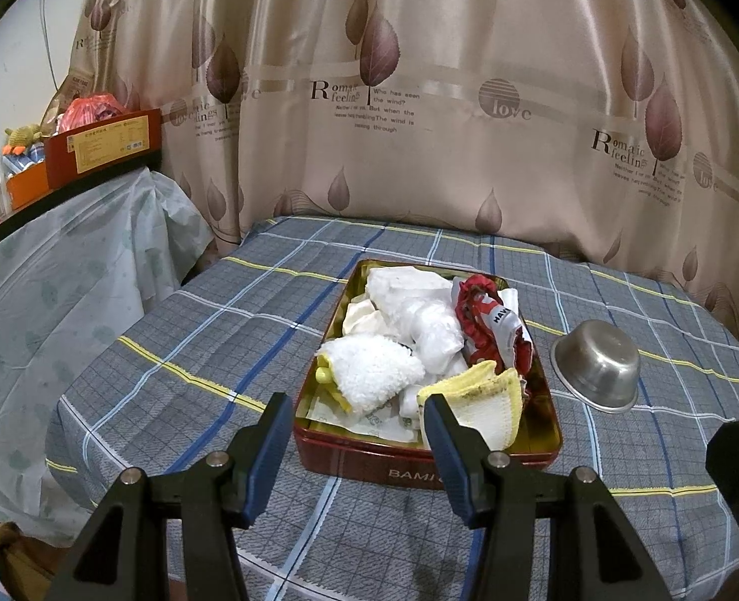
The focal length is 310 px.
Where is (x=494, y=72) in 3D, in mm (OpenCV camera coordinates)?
(218, -396, 390)

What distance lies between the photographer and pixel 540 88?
379 mm

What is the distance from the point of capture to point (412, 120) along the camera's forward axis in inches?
18.57

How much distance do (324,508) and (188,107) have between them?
0.847 metres

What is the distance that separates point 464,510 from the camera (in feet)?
0.212

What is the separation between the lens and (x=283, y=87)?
1.540 feet

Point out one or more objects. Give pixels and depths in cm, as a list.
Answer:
- red tin (413, 464): 16.0 cm

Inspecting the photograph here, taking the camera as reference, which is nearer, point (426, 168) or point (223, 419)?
point (223, 419)

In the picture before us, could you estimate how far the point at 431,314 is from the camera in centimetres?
22.7

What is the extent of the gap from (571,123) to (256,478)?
625 millimetres

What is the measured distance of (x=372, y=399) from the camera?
0.189 m

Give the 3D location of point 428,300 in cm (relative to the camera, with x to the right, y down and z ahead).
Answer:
(4.7, 0.0, 24.1)

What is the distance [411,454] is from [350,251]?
36.3 centimetres

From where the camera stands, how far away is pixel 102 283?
1.719ft

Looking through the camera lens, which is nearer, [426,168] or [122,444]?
[122,444]

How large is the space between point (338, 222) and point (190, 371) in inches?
16.40

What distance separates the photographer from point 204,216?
717 mm

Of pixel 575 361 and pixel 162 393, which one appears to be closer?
pixel 162 393
